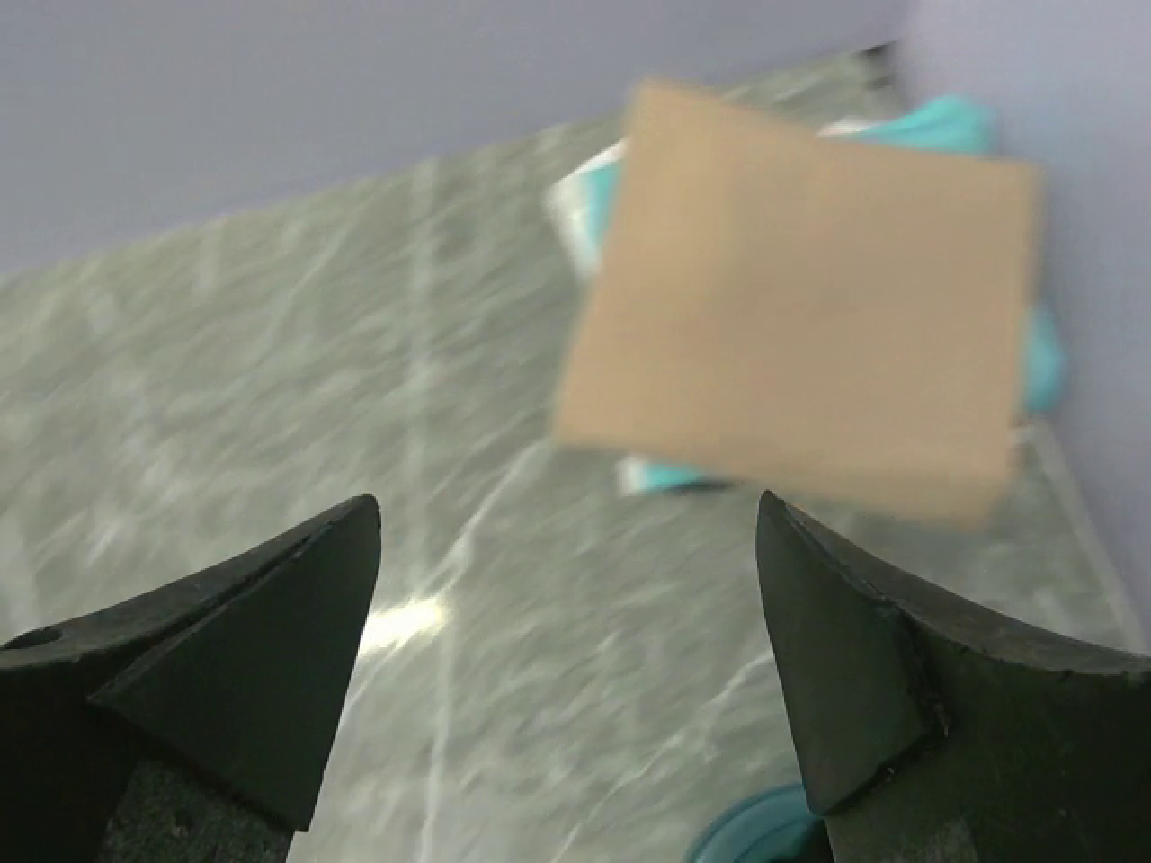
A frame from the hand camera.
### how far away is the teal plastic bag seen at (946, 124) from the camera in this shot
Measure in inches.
16.4

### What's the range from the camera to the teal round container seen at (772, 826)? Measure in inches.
15.2

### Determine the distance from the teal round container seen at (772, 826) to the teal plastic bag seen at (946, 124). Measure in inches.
16.4

